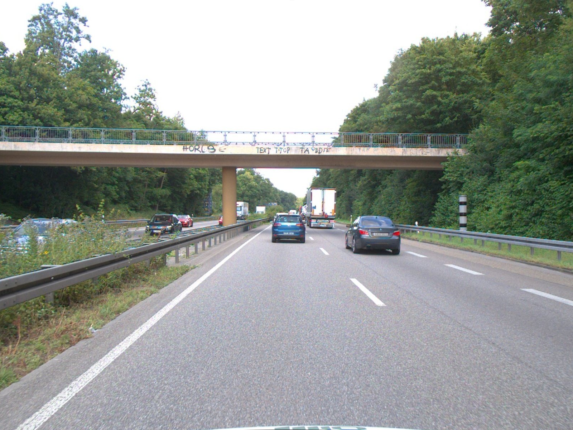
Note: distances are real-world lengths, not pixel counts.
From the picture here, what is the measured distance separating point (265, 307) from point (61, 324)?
10.6 ft

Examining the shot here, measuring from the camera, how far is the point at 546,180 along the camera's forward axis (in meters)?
25.4

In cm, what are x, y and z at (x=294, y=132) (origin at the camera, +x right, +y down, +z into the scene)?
(57, -564, 4142)

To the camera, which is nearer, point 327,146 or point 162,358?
point 162,358

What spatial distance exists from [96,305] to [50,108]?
42.5 metres

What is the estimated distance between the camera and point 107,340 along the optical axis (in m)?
6.71

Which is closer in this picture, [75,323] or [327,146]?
[75,323]

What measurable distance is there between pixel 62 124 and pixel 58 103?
1.82 m

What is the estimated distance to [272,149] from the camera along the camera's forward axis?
4119 cm

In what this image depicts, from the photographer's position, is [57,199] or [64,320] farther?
[57,199]

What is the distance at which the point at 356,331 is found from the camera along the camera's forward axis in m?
7.60

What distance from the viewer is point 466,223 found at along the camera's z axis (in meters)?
33.5

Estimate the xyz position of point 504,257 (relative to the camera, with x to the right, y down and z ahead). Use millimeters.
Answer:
(8208, 1518, 21714)

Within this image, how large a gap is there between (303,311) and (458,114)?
4217 centimetres

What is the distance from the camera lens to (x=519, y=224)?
2678 cm

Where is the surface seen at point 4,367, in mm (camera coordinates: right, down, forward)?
(-2556, 1316, 5265)

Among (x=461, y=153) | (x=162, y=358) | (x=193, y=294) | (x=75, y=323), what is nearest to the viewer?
(x=162, y=358)

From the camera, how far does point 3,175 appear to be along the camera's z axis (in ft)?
151

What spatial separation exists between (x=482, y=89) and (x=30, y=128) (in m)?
35.3

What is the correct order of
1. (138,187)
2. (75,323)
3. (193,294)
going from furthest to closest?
(138,187) > (193,294) > (75,323)

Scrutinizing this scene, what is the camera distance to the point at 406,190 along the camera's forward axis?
53.5 m

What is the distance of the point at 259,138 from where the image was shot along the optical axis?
4125 centimetres

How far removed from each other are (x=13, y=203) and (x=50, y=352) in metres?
45.9
